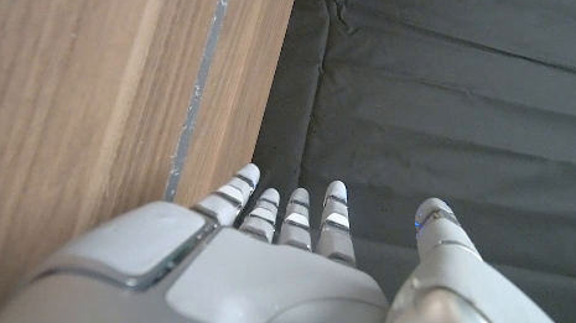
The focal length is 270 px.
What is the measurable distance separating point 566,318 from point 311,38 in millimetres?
678

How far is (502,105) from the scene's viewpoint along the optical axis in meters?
0.48

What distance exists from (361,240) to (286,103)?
0.26m

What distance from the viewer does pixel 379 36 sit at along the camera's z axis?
493 millimetres

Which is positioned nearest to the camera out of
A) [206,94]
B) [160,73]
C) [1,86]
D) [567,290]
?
[1,86]

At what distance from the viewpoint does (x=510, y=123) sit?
0.48 meters

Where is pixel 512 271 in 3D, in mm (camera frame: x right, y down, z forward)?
(421, 191, 458)

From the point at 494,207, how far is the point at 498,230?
41 mm

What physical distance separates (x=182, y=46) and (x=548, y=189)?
635 mm

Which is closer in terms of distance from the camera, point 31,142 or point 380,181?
point 31,142

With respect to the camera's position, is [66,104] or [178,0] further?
[178,0]

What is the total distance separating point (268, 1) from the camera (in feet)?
1.15

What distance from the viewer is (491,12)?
1.594ft

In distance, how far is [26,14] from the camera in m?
0.11

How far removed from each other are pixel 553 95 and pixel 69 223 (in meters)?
0.71

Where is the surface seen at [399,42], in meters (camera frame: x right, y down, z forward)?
(0.205, -0.199, 0.491)

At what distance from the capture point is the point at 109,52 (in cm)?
14.2

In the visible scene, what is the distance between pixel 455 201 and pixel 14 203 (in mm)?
548

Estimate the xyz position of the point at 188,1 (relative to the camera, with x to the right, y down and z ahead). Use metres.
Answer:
(-0.062, -0.094, 0.193)

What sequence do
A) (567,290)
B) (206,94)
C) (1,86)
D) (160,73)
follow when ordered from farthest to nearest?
(567,290), (206,94), (160,73), (1,86)

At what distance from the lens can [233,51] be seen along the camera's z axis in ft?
0.92

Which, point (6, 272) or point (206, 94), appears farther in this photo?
point (206, 94)

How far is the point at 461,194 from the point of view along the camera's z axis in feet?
1.55
